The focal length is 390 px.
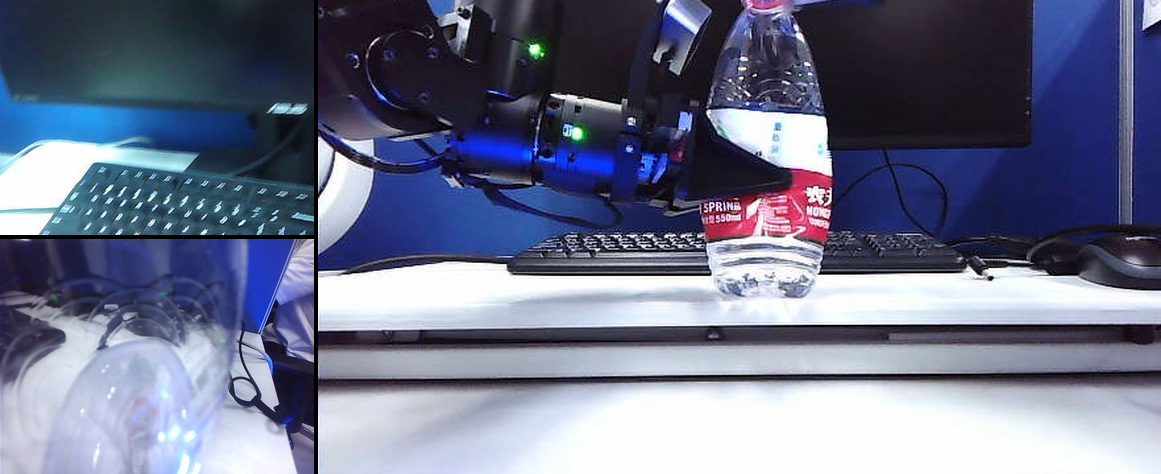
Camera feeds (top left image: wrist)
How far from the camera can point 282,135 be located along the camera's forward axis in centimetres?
39.4

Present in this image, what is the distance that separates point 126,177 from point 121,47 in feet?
0.536

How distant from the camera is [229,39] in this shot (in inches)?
12.77

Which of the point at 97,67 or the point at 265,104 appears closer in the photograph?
the point at 265,104

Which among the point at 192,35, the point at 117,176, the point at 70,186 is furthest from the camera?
the point at 70,186

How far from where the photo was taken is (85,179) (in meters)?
0.476

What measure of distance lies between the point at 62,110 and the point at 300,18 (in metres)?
0.436

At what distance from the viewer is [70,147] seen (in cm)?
62.2

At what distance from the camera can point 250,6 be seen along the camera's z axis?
11.99 inches

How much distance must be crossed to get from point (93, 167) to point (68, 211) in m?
0.074

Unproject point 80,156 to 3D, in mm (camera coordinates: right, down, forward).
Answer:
(-116, 59, 593)

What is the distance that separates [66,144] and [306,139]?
0.386 metres

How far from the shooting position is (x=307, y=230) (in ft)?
1.139

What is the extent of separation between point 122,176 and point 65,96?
114mm

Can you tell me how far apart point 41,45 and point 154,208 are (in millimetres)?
202

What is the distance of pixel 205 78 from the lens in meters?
0.352

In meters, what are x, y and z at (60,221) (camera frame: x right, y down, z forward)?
(-0.105, 0.113, 0.423)

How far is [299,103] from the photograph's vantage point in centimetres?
32.9

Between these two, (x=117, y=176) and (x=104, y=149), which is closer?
(x=117, y=176)

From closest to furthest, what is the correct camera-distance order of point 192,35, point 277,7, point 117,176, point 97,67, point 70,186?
point 277,7, point 192,35, point 97,67, point 117,176, point 70,186

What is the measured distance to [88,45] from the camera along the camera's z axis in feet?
1.253

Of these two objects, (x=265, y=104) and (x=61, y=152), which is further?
(x=61, y=152)

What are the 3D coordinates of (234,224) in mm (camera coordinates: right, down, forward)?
(76, 104, 370)
